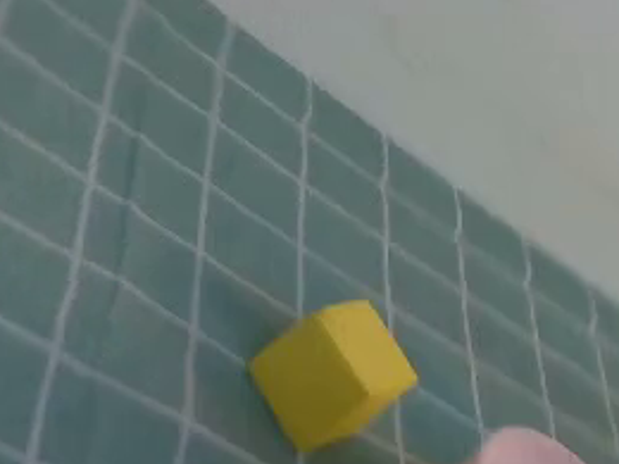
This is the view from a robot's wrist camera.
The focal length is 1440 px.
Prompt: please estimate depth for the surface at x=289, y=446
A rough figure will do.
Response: I'd say 0.49 m.

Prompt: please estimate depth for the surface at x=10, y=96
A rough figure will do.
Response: I'd say 0.48 m.

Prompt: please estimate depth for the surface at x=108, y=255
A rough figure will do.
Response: I'd say 0.47 m.

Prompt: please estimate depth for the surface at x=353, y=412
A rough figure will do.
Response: I'd say 0.48 m.

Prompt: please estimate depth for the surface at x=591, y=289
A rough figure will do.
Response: I'd say 0.76 m.

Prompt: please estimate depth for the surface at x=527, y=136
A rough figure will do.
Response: I'd say 0.69 m.

